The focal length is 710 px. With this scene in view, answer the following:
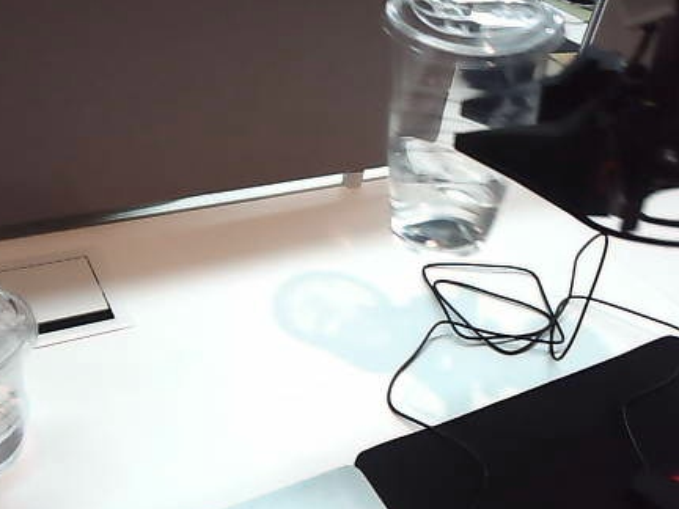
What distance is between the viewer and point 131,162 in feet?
2.18

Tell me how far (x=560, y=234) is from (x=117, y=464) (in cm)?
54.4

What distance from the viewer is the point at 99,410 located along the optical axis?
1.663 ft

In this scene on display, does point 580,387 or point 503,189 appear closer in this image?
point 503,189

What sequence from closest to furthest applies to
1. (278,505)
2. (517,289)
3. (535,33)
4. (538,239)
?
(535,33), (278,505), (517,289), (538,239)

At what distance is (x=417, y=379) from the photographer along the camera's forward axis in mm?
586

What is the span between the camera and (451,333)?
25.22 inches

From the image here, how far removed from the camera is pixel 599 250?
2.600 feet

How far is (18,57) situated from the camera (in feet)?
1.83

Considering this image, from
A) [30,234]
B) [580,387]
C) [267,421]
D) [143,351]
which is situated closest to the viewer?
[267,421]

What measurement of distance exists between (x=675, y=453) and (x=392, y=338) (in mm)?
233

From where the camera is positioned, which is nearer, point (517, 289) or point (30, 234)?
point (30, 234)

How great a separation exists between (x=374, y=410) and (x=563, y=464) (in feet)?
0.47

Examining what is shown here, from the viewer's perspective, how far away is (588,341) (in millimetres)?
661

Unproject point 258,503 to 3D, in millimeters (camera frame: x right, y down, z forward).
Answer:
(-51, 158, 442)

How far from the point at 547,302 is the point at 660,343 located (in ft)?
0.34

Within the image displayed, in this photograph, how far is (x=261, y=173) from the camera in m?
0.74

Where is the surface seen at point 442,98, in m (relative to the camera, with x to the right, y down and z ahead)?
(0.056, -0.085, 0.402)

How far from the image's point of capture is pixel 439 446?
523 millimetres

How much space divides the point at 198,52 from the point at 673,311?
20.13 inches

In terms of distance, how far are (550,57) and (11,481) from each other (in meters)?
0.42

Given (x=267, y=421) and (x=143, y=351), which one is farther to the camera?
(x=143, y=351)

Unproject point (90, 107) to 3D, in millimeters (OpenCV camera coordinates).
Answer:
(-214, -126, 611)
